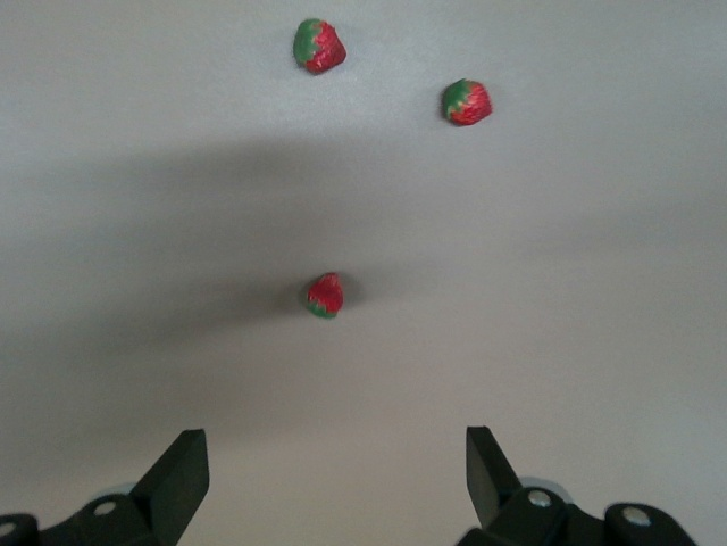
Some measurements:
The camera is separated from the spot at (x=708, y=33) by 34.3 centimeters.
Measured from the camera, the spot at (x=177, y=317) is 37.6 centimeters away.
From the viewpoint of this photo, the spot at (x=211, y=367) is 39.5 centimeters away.
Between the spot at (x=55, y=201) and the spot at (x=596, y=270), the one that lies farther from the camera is the spot at (x=596, y=270).
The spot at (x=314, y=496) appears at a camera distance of 45.6 centimeters.
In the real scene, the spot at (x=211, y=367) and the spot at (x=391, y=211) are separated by 21.2 centimeters, point to point.
